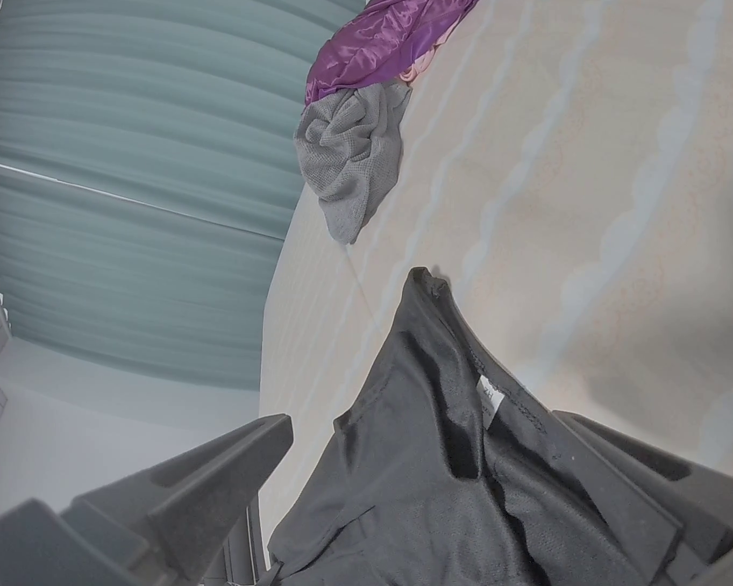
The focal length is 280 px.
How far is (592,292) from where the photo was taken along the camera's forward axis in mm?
94

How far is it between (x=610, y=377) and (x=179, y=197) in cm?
185.4

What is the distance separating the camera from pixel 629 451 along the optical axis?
0.048m

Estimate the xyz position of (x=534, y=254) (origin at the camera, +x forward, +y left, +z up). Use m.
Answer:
(0.126, -0.086, 0.020)

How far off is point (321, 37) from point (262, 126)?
0.539 meters

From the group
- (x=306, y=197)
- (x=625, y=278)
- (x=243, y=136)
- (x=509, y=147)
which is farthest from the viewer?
(x=243, y=136)

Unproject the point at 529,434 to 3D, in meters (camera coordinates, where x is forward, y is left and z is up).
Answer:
(0.109, -0.074, -0.068)

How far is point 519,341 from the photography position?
12.6 centimetres

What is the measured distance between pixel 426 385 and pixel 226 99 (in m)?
1.609

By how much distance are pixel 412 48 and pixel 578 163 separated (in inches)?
13.04

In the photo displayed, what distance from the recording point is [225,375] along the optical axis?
2.360 m

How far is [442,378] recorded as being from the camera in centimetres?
15.9

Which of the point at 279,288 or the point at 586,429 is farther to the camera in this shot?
the point at 279,288

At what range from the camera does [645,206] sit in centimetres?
7.5

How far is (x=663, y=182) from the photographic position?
2.65 inches

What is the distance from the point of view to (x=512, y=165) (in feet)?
0.485

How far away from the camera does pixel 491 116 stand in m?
0.171

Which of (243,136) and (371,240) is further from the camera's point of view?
(243,136)

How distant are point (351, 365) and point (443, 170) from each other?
0.222m

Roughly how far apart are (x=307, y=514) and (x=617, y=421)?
40.6 cm

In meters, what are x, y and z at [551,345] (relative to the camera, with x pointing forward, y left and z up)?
(0.109, -0.084, -0.025)

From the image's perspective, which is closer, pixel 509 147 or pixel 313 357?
pixel 509 147

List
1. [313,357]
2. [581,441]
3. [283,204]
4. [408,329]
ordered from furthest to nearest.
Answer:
[283,204] > [313,357] > [408,329] > [581,441]
